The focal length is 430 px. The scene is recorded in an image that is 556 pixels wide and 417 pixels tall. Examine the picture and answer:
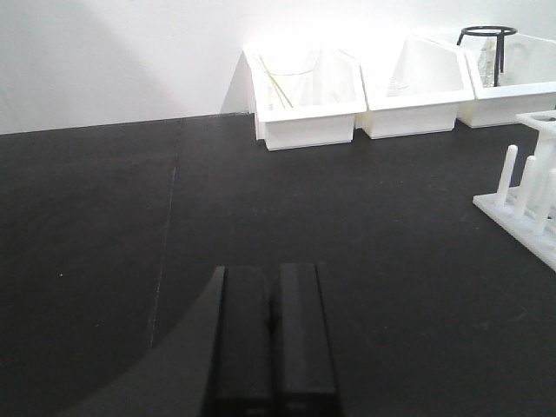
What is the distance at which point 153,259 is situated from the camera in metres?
0.42

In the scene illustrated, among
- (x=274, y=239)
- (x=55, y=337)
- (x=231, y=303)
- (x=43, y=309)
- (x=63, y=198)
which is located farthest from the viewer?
(x=63, y=198)

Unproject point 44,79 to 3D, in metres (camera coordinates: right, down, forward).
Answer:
(-0.392, -0.193, 0.756)

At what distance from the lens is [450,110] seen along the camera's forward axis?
642 millimetres

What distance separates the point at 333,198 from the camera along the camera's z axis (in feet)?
1.66

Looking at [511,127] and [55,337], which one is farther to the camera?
[511,127]

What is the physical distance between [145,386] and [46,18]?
2.615 ft

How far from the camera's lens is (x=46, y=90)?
0.77 m

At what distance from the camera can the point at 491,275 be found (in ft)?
1.21

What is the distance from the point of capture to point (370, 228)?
1.459 ft

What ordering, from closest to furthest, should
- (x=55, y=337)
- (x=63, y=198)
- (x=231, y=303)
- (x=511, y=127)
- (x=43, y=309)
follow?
1. (x=231, y=303)
2. (x=55, y=337)
3. (x=43, y=309)
4. (x=63, y=198)
5. (x=511, y=127)

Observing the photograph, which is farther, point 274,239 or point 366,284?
point 274,239

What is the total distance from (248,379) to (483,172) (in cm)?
53.9

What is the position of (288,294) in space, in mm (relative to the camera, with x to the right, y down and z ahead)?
(5, 24, 98)

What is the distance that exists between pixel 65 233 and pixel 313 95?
0.50 metres

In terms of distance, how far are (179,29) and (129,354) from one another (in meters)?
0.59

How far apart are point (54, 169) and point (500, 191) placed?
1.926 ft

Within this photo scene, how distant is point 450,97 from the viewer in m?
0.62

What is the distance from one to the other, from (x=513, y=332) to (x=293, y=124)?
0.39 metres

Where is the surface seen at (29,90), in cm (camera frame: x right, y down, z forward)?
(-42.2, -17.4, 76.1)

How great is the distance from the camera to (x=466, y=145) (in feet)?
2.00

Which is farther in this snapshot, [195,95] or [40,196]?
[195,95]

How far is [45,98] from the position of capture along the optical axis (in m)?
0.77
